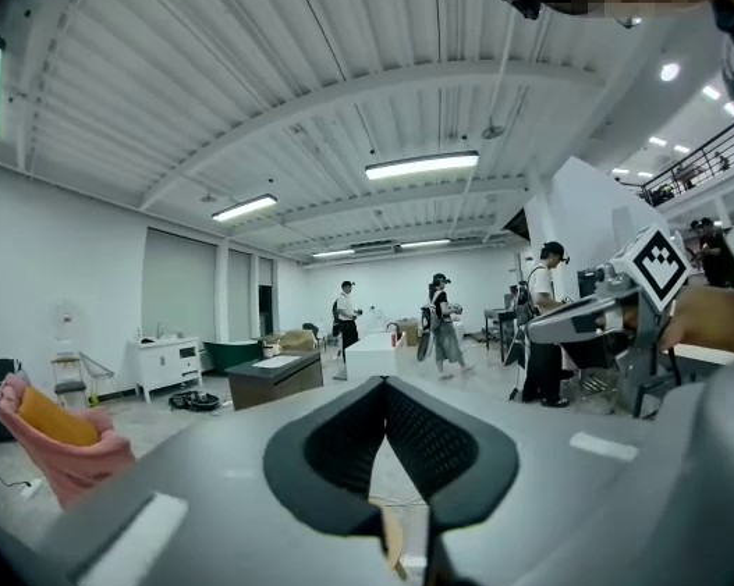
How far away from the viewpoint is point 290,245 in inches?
192.86

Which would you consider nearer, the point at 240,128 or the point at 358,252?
the point at 240,128

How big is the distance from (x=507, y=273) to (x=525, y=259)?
0.61m

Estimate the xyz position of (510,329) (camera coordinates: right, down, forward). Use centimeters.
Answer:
(268.1, 72.3, 341.6)

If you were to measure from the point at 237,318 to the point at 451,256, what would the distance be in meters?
5.11

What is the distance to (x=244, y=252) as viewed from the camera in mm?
4575

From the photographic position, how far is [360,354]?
288.3 cm

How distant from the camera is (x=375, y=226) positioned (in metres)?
4.35

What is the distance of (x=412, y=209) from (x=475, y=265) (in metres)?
2.14

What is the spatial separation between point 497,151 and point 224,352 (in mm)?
5009

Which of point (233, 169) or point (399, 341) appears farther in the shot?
point (399, 341)

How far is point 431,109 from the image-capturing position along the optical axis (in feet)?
4.74

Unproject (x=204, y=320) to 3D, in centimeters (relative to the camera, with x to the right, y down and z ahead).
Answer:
(-312.8, 56.8, 353.4)

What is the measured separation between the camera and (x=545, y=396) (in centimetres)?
154.0

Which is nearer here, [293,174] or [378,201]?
[293,174]

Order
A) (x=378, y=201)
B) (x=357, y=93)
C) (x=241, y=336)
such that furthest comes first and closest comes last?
(x=241, y=336) → (x=378, y=201) → (x=357, y=93)

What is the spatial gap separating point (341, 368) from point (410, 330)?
2.07 m

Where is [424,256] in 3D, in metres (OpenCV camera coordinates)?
(1.331, -0.847, 4.726)

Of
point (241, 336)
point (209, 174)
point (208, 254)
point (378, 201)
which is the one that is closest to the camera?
point (209, 174)

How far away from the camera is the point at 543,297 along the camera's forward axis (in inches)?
54.30

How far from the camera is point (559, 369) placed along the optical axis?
1461 millimetres

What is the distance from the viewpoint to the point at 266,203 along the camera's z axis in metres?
2.43

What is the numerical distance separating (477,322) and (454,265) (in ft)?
4.97
